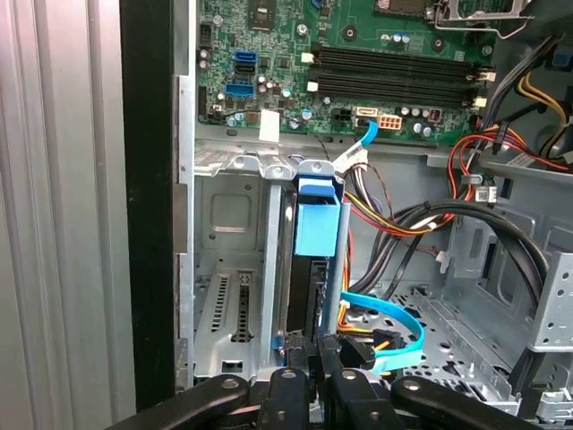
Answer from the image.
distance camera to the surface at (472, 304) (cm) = 31.1
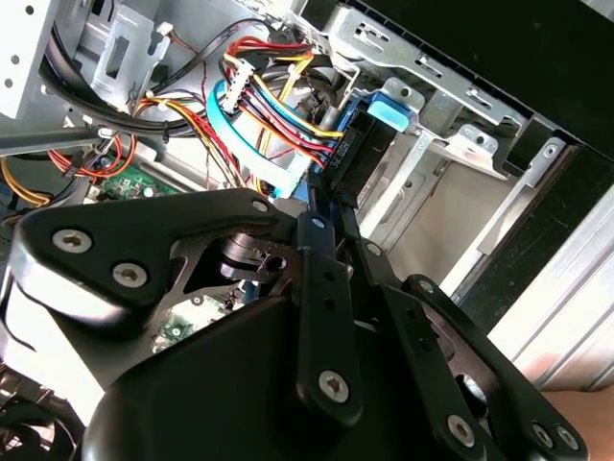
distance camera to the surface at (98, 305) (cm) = 6.4
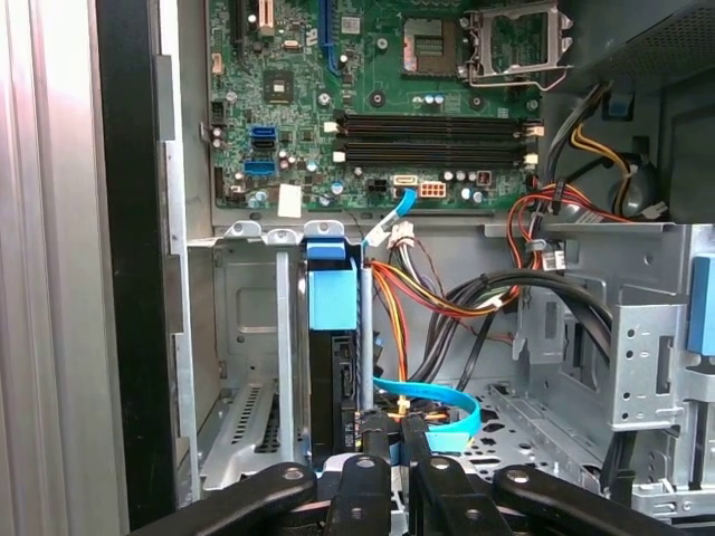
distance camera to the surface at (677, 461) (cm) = 21.5
